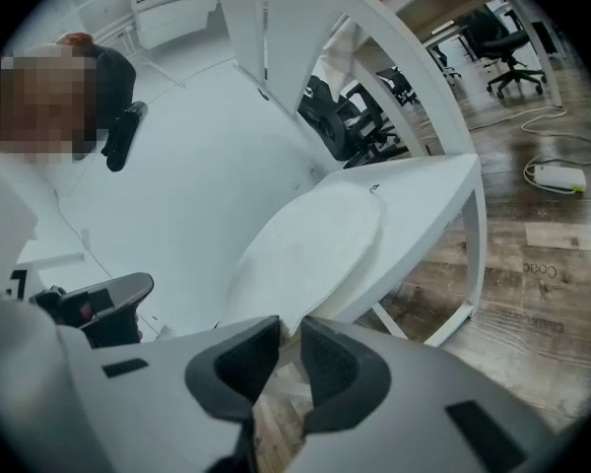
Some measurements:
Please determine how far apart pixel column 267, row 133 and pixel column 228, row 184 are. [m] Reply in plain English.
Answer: Straight-line distance, pixel column 267, row 133 to pixel column 228, row 184: 0.65 metres.
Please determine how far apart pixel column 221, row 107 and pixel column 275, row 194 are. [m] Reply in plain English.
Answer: Straight-line distance, pixel column 221, row 107 to pixel column 275, row 194: 1.04 metres.
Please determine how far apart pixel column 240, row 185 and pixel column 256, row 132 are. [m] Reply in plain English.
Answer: Straight-line distance, pixel column 240, row 185 to pixel column 256, row 132: 0.57 metres.
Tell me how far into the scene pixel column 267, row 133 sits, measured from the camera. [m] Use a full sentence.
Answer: The depth of pixel column 267, row 133 is 1.34 metres.
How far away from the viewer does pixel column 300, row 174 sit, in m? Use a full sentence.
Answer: The range from the camera to pixel column 300, row 174 is 1.48 metres.
